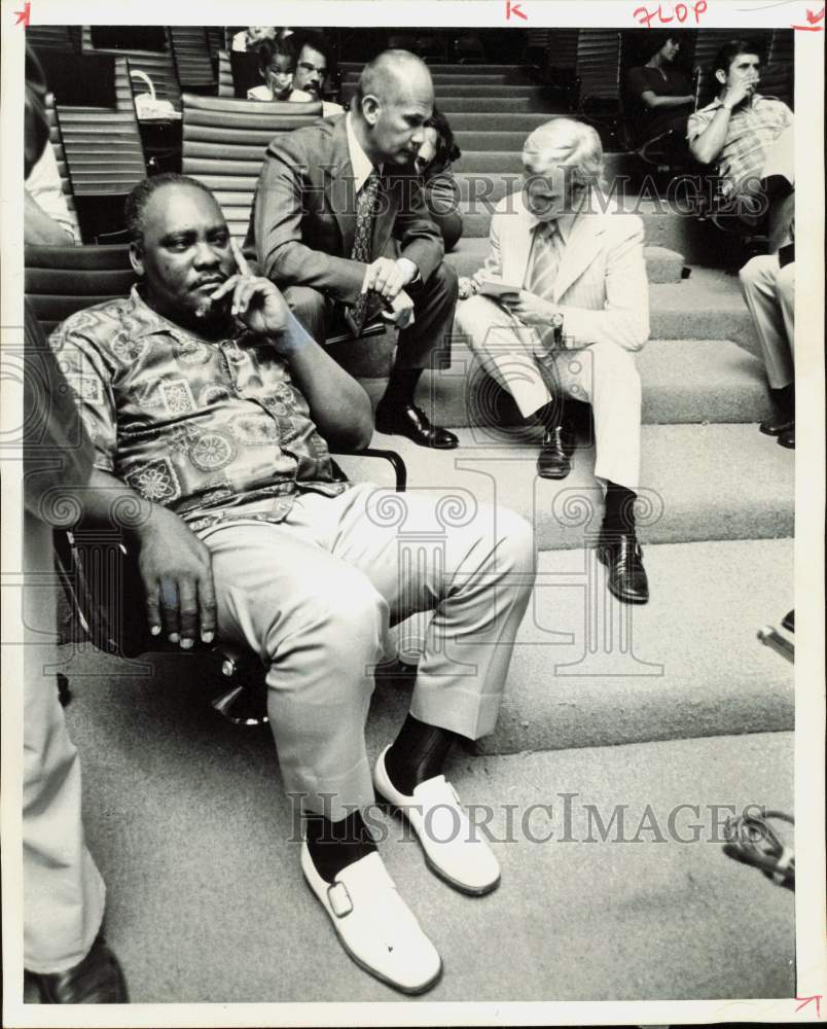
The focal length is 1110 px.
i need the depth for the black leather dress shoe at pixel 81,981
Answer in a sentence. The image puts the black leather dress shoe at pixel 81,981 at a depth of 5.5 feet.
Tell me the distance from the viewpoint to the white slip-on shoe at pixel 375,923. Answer in a sentence. In camera coordinates, the white slip-on shoe at pixel 375,923 has a depth of 5.5 feet.
Less than 10 feet between the lens and the dark sock at pixel 417,754? yes
